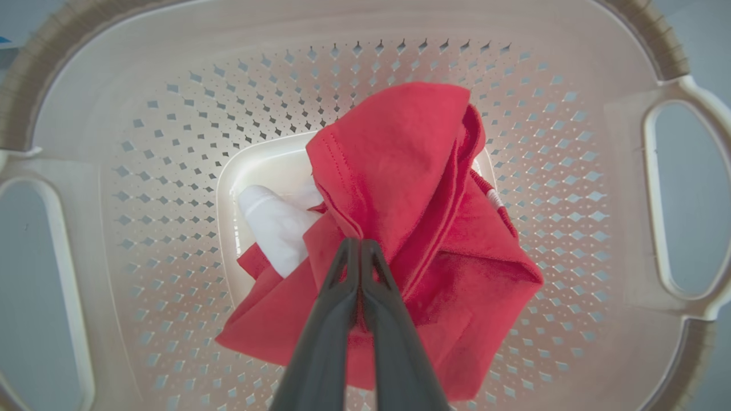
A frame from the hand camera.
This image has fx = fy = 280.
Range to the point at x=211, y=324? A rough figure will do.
21 centimeters.
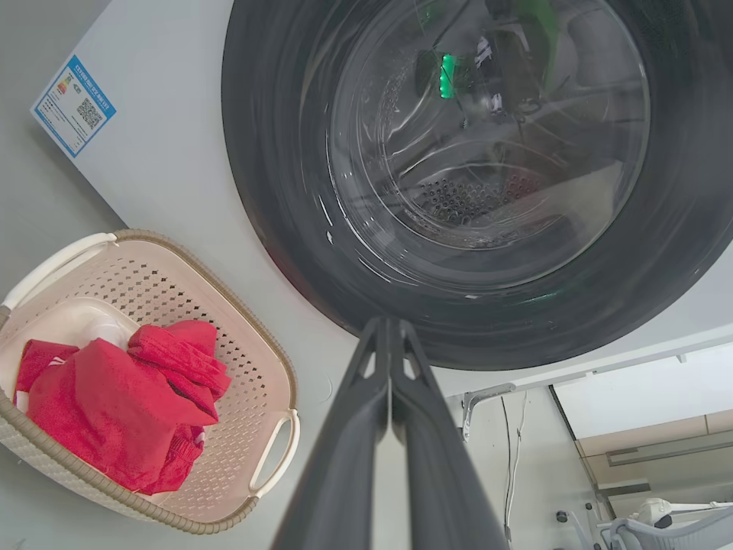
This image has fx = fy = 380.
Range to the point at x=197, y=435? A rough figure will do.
41 centimeters.
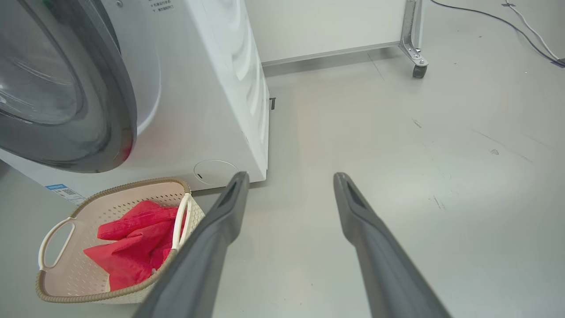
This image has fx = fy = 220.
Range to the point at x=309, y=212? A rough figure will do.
50 centimeters.
